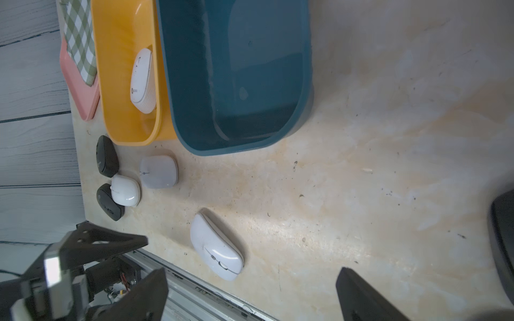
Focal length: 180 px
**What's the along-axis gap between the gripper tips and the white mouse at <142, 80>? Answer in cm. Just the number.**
25.6

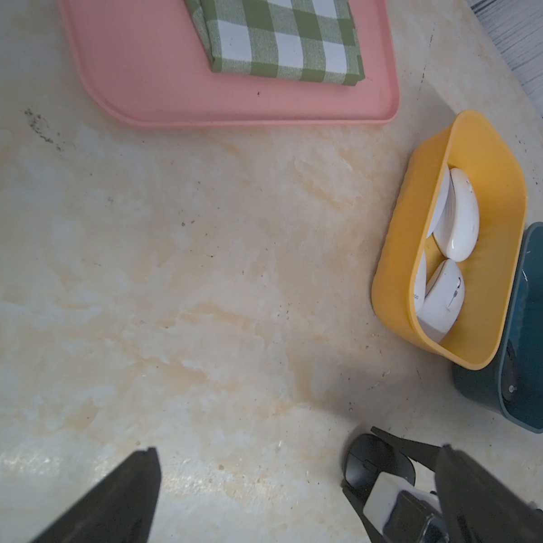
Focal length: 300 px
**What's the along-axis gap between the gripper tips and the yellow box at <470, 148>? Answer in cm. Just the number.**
31.4

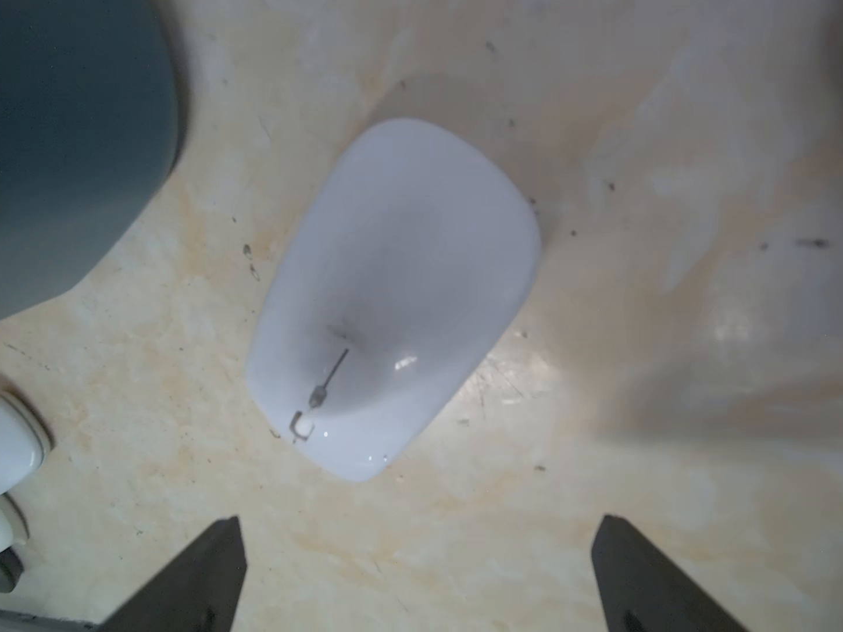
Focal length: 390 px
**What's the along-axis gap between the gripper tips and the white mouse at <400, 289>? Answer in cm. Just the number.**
2.9

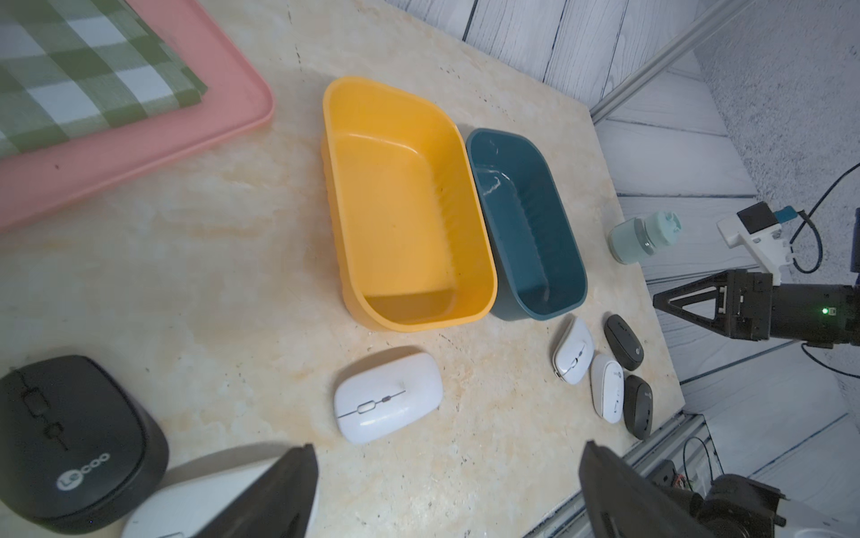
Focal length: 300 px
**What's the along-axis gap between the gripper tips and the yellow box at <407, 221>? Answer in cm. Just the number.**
28.7

